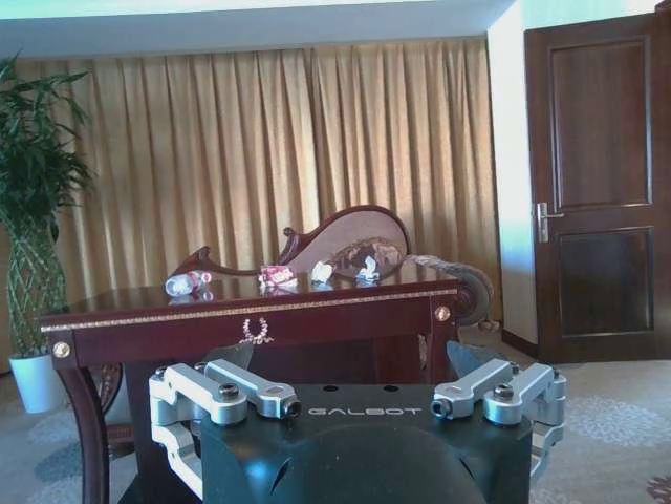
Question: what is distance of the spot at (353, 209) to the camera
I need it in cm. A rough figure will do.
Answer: roughly 277 cm

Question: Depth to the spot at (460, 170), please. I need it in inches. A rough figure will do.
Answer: roughly 133 in

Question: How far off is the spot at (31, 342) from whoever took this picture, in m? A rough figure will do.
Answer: roughly 2.54 m

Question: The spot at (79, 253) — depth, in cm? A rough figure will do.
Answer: roughly 317 cm

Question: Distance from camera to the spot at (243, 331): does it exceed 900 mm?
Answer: yes

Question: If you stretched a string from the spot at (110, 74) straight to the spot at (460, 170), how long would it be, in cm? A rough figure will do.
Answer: roughly 284 cm

